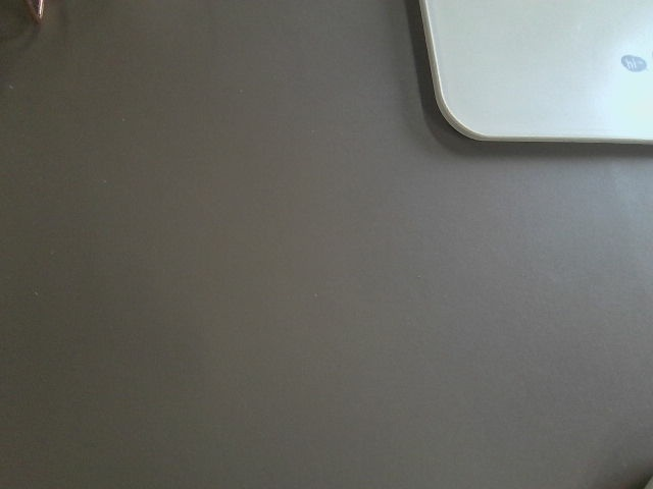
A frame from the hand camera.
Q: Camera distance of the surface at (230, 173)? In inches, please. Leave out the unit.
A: 11.4
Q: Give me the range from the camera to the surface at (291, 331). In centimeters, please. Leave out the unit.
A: 27.7
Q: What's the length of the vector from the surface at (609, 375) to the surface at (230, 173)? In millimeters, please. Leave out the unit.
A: 289
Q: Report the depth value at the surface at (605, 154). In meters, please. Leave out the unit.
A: 0.372
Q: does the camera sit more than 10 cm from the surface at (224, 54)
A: Yes.
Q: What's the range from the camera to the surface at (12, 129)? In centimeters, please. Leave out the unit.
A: 26.3
